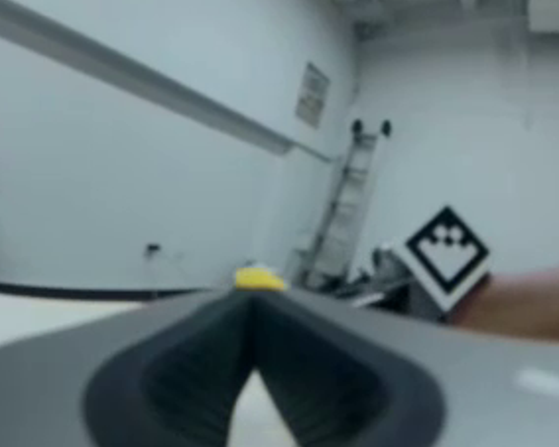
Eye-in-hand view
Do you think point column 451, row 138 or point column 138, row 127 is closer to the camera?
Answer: Point column 138, row 127
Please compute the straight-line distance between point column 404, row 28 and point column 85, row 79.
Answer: 3.19 m
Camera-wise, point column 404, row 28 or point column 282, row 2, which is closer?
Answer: Point column 282, row 2
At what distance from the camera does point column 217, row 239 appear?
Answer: 2.33 m
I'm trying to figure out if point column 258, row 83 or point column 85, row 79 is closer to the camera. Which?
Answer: Point column 85, row 79
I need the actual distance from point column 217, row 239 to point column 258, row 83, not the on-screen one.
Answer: 1.25 m
